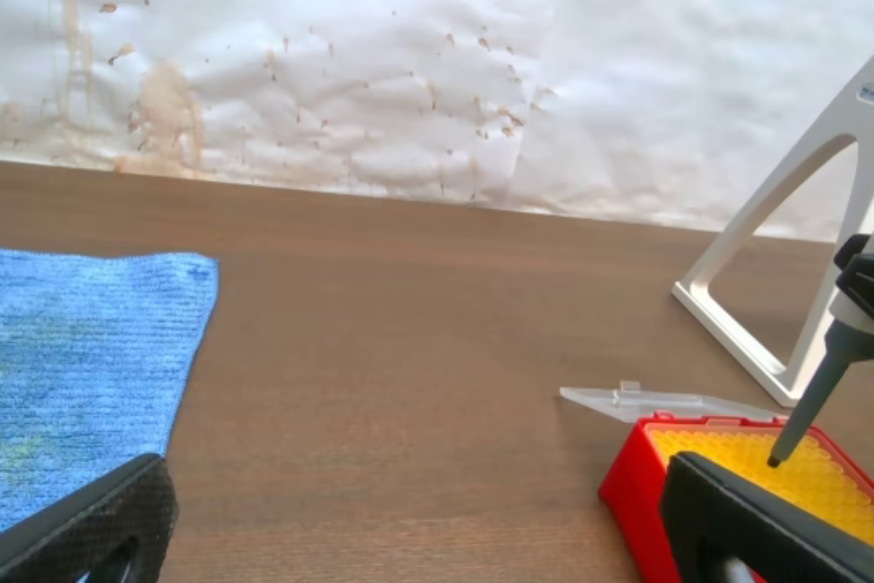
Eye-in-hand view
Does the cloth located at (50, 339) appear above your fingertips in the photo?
yes
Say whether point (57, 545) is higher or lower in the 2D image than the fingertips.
lower
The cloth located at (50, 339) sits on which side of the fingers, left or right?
left
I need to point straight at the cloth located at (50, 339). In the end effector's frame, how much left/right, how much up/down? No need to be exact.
9 inches to the left, then 4 inches down
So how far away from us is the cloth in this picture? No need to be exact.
13 inches
